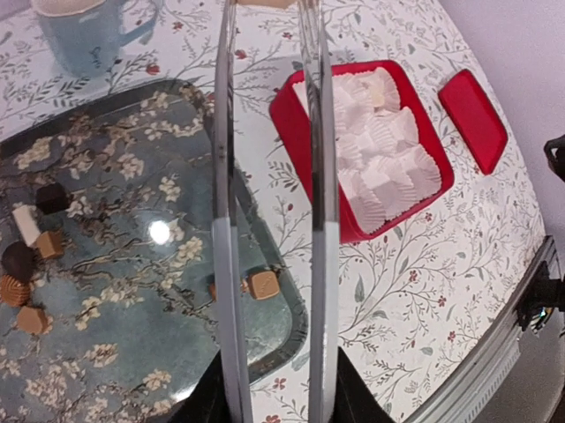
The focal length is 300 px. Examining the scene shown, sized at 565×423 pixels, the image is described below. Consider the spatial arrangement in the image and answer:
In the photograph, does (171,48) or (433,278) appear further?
(433,278)

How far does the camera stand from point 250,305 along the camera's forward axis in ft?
0.90

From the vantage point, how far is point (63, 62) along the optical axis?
0.693ft

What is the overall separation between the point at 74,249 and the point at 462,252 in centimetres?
49.7

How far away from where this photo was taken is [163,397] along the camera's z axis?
8.84 inches

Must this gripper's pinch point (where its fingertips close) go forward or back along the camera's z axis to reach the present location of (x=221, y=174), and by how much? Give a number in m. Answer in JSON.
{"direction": "back", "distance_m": 0.028}

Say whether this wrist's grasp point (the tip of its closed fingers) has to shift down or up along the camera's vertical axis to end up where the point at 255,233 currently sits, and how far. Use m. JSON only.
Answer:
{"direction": "up", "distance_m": 0.026}

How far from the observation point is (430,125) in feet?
1.13

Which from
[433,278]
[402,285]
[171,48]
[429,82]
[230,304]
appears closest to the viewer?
[230,304]

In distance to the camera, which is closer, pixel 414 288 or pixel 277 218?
pixel 277 218

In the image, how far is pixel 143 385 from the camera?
22.0 centimetres

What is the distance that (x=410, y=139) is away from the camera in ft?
1.22

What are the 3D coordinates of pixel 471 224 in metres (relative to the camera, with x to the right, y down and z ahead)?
(0.314, 0.028, 0.423)

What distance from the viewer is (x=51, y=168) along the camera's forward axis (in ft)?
0.74

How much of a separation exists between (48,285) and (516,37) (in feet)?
3.08

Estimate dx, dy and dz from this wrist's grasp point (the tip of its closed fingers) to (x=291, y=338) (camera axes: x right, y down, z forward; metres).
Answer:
(0.012, 0.078, 0.183)

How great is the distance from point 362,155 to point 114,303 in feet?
0.98

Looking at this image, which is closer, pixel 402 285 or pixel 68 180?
pixel 68 180

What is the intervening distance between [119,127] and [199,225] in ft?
0.41

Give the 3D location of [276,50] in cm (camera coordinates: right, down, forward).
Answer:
(-0.4, -19.9, 34.7)

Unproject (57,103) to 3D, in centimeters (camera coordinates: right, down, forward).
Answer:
(-22.9, -10.7, 24.1)

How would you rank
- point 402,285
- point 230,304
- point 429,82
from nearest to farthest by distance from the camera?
point 230,304
point 402,285
point 429,82

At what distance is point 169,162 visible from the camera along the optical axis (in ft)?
0.89

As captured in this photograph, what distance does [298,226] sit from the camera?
12.27 inches

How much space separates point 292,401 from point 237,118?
307mm

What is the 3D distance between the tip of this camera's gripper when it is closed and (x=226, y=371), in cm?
3.7

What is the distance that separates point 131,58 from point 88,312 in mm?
265
